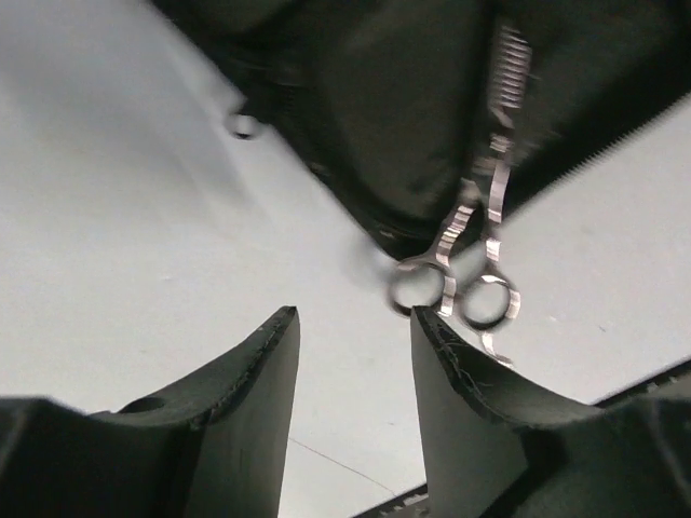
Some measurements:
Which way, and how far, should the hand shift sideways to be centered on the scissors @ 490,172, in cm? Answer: It comes to 5.0 cm to the right.
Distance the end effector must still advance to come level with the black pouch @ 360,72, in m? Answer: The black pouch @ 360,72 is 0.060 m ahead.
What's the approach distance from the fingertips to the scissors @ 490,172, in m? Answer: 0.052 m from the fingertips.
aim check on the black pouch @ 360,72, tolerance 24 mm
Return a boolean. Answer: false
